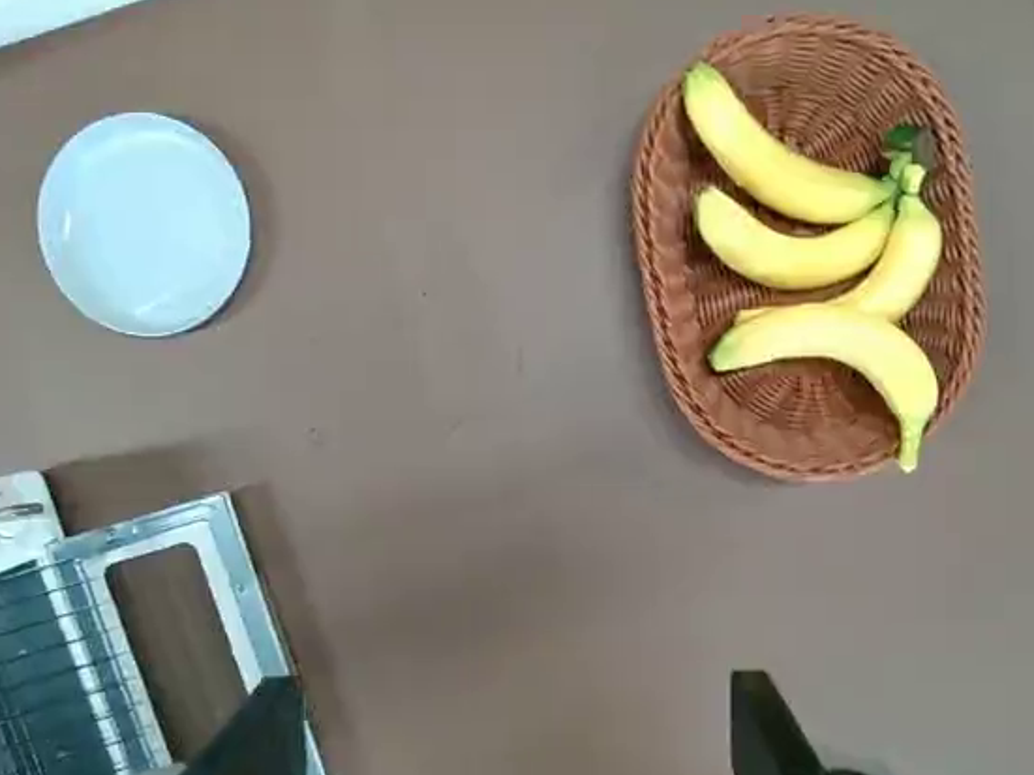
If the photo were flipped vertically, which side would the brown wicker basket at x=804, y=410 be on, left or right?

right

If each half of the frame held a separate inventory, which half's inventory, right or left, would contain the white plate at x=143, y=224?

left

